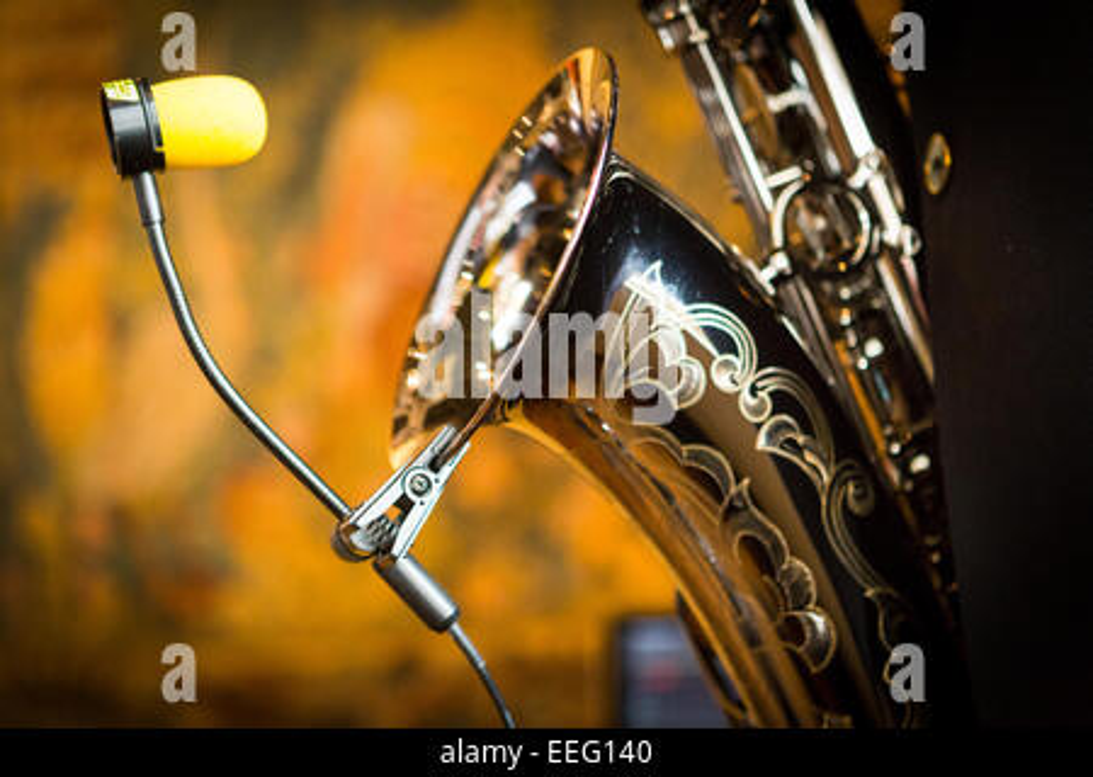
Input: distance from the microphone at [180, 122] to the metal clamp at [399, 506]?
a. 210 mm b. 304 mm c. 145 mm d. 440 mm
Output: c
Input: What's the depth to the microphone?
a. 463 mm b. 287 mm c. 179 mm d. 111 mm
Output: a
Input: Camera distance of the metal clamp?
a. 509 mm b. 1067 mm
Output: a
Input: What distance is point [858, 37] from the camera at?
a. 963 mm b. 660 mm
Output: b
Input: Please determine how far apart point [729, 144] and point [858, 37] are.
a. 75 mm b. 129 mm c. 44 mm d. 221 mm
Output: a
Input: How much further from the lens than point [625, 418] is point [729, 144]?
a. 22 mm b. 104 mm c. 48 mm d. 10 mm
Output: b
